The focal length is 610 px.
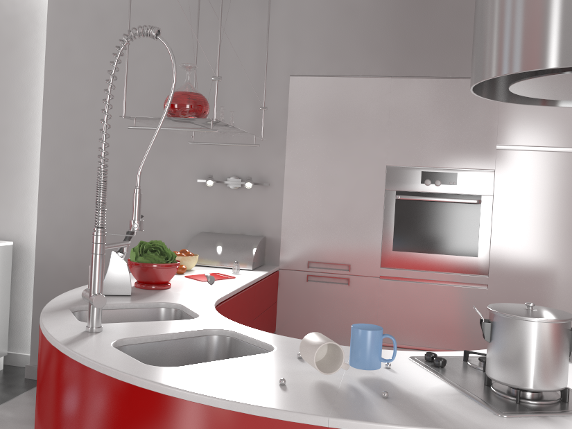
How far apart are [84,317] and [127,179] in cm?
180

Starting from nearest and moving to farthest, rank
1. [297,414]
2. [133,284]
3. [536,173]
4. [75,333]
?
[297,414] < [75,333] < [133,284] < [536,173]

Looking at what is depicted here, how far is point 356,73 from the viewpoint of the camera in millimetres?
3609

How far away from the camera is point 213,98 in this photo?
12.4 feet

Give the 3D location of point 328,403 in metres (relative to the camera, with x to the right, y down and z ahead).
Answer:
(0.09, 0.41, 1.34)

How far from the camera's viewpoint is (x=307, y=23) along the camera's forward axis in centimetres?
365

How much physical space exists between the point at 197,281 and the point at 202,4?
71.8 inches

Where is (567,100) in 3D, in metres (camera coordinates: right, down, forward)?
(0.85, -0.35, 1.88)

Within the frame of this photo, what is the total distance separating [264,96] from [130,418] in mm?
2385

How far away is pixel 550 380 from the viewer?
1394 millimetres

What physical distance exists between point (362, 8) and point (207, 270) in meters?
1.77

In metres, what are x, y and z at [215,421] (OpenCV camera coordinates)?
(-0.15, 0.45, 1.33)

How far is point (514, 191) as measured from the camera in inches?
136

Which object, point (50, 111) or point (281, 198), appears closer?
point (281, 198)

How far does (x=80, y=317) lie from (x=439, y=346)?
2.14 m

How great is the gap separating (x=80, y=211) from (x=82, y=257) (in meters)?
0.30

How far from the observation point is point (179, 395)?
1369mm

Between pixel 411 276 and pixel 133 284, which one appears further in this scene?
pixel 411 276

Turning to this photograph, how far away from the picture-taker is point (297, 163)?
3686 mm

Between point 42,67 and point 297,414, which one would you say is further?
point 42,67

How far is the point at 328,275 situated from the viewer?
3668mm

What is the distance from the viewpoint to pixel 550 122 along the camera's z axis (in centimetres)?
342

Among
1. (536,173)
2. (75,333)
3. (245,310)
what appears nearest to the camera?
(75,333)
